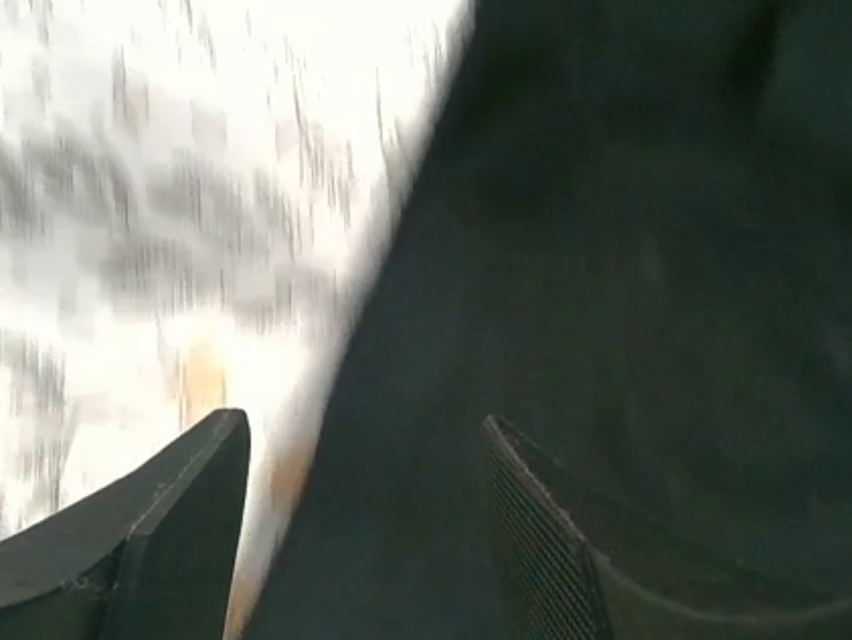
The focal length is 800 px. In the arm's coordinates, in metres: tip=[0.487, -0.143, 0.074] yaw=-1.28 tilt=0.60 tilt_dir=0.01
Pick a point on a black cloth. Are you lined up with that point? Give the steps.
Black cloth: pixel (711, 244)
Going straight down, the gripper lands at: (322, 342)
Gap right in the picture ≈ 0.100 m
Gap up in the picture ≈ 0.022 m
Picture right, in the arm's axes = (cos(yaw), sin(yaw)) = (cos(-1.28), sin(-1.28)) = (0.287, -0.958)
Picture up, in the arm's axes = (-sin(yaw), cos(yaw)) = (0.958, 0.287)
Move = gap right × picture right + gap up × picture up = 0.100 × (0.287, -0.958) + 0.022 × (0.958, 0.287) = (0.050, -0.089) m
New position = tip + move = (0.487, -0.143) + (0.050, -0.089) = (0.537, -0.232) m
Distance to move = √(0.050² + (-0.089)²) = 0.102 m
Lined up (within 0.02 m)? 0.102 ≥ 0.02, so no
